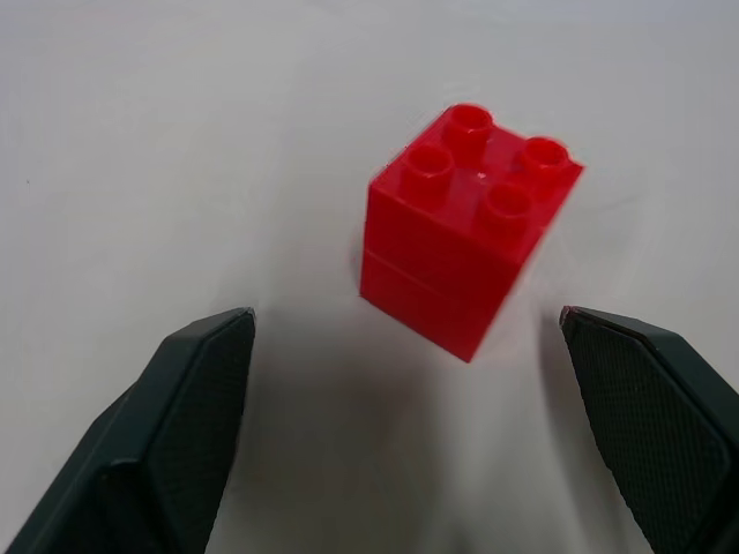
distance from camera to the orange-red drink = orange-red drink not visible
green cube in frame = no
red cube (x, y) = [468, 225]
